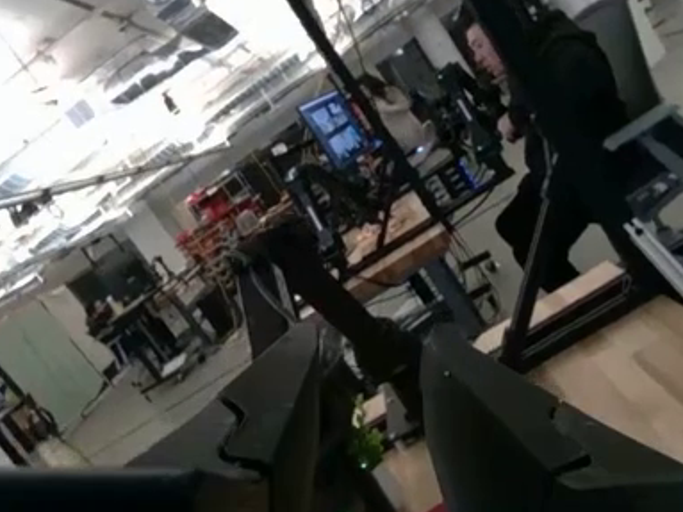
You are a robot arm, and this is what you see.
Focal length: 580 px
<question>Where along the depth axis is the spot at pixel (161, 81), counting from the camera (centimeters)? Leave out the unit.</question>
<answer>504.8</answer>
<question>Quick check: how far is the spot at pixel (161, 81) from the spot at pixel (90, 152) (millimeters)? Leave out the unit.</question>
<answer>882</answer>
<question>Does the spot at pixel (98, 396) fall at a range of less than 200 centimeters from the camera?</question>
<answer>no</answer>
